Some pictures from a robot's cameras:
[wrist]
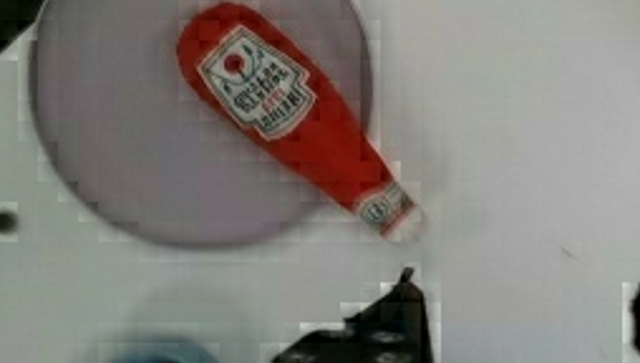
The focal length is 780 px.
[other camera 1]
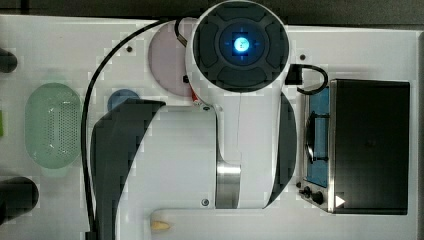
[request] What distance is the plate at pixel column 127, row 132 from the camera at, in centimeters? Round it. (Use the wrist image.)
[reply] 56
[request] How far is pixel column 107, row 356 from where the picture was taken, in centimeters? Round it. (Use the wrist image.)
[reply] 58
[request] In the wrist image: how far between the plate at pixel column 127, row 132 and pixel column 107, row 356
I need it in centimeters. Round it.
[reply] 16
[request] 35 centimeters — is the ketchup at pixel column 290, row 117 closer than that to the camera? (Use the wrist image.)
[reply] no
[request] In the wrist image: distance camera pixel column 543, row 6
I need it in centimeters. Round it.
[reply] 57
